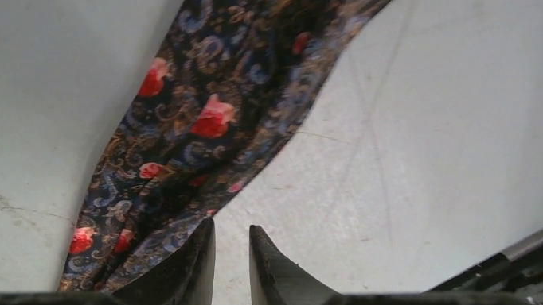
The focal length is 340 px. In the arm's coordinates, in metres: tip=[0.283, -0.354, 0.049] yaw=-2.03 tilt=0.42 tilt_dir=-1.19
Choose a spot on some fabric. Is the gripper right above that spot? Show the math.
Fabric: pixel (250, 51)
Where the gripper would land: (215, 201)
Error right in the picture ~ 0.017 m
Error up in the picture ~ 0.070 m
Picture right, in the arm's axes = (cos(yaw), sin(yaw)) = (cos(-2.03), sin(-2.03)) = (-0.443, -0.896)
Picture up, in the arm's axes = (-sin(yaw), cos(yaw)) = (0.896, -0.443)
Move = error right * picture right + error up * picture up = 0.017 * (-0.443, -0.896) + 0.070 * (0.896, -0.443) = (0.055, -0.046) m
Target = tip + move = (0.283, -0.354) + (0.055, -0.046) = (0.338, -0.400) m
Length of the move = sqrt(0.055**2 + (-0.046)**2) = 0.072 m
Lined up (within 0.02 m)? 0.072 >= 0.02, so no
